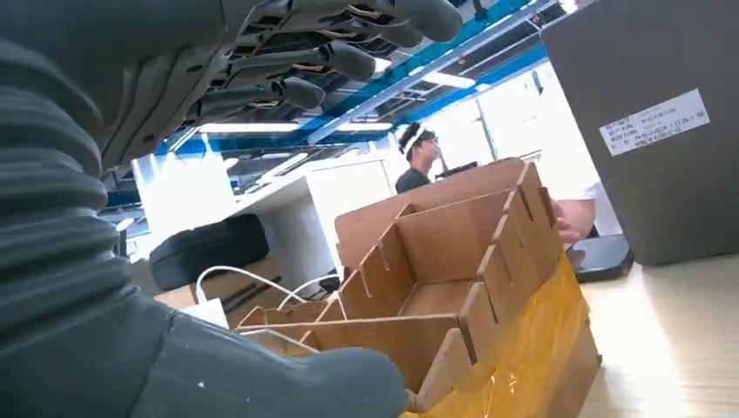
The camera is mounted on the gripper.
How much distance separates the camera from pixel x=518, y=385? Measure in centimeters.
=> 15.6 cm
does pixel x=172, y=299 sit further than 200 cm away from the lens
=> no
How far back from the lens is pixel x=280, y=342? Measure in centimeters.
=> 13.5 cm
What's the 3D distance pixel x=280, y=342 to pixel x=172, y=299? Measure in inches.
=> 32.2 in
